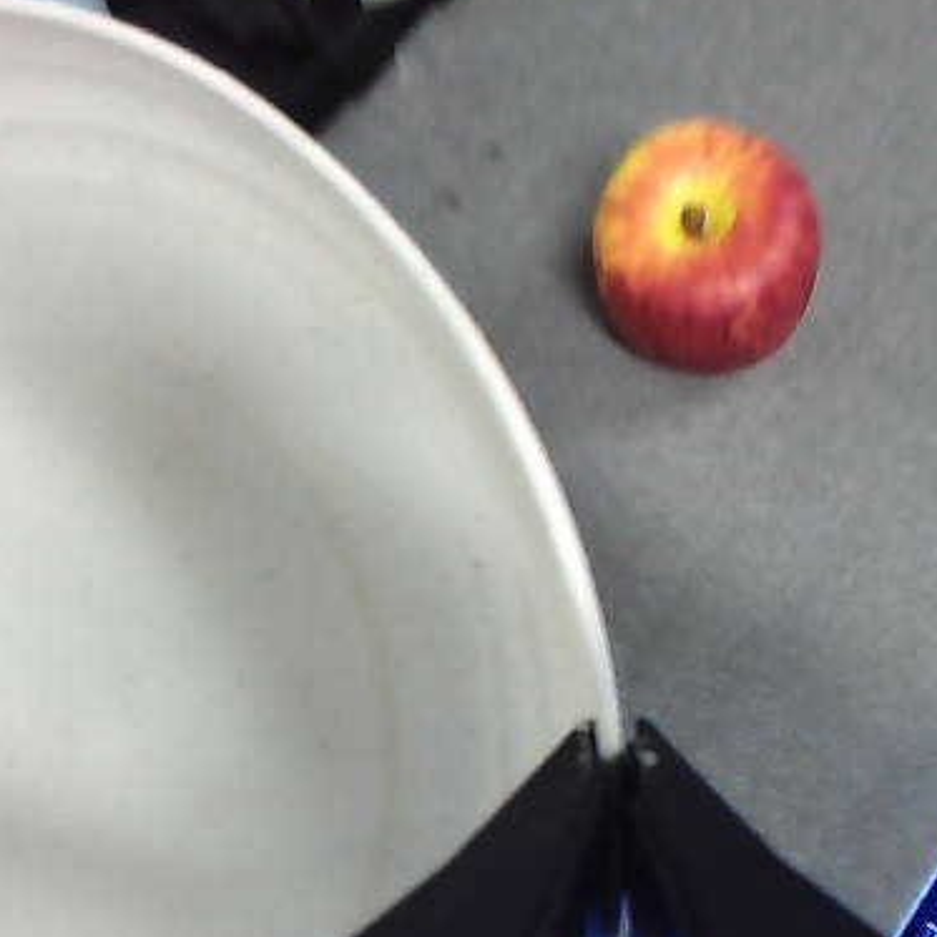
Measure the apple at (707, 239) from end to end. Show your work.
Real size ≈ 7.9 cm
Edges: (707, 119), (707, 370)
Apparent size = 370 − 119 = 251 px
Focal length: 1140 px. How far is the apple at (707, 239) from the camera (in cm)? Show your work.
Distance from the camera = focal length × real size ÷ apparent size = 1140 × 7.9 ÷ 251 = 35.9 cm
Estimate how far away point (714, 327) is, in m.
0.363
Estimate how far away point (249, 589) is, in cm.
17.6
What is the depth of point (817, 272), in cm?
39.5
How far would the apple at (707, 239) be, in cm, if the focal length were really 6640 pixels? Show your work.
Distance from the camera = focal length × real size ÷ apparent size = 6640 × 7.9 ÷ 251 = 209.0 cm
